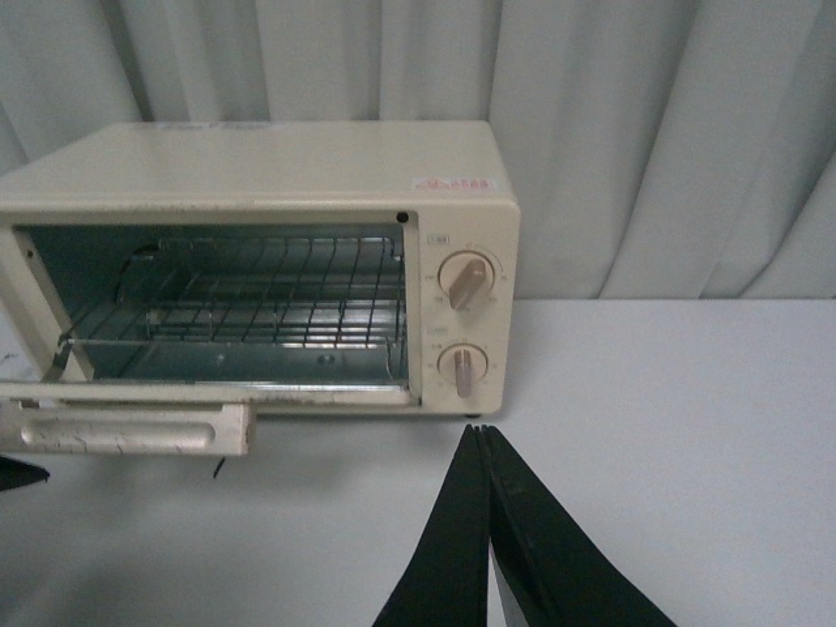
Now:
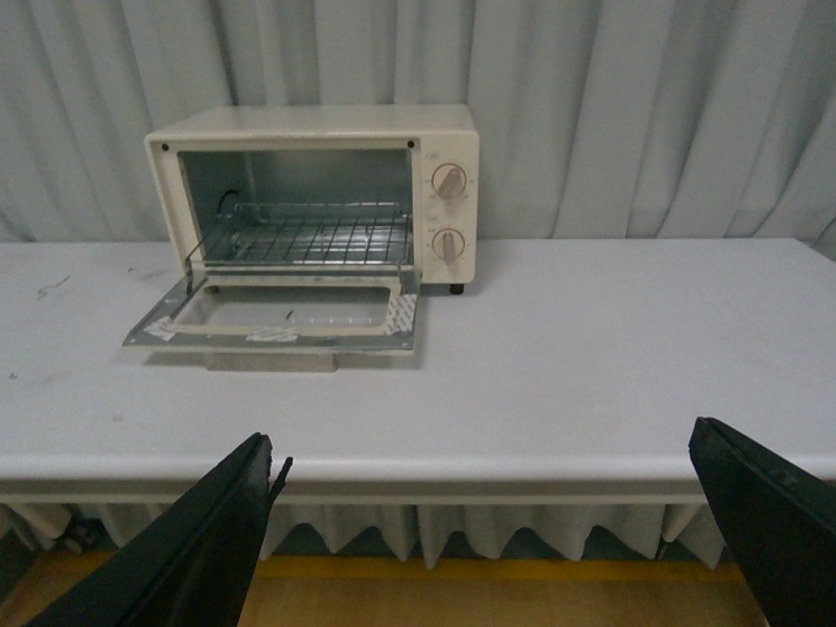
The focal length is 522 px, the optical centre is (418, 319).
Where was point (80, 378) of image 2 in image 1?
hidden
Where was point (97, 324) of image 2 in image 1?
hidden
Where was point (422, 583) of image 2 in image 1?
hidden
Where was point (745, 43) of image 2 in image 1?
out of view
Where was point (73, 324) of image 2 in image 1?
hidden
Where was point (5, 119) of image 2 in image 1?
out of view
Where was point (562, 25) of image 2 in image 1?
out of view
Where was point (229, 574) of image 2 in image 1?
on the gripper
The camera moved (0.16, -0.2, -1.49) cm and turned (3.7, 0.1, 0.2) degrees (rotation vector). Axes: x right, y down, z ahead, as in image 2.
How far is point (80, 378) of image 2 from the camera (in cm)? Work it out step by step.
Same point in image 1: hidden, so can't triangulate
Depth ≈ 52.6 cm
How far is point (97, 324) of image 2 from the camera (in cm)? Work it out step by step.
Same point in image 1: hidden, so can't triangulate
Depth ≈ 61.1 cm
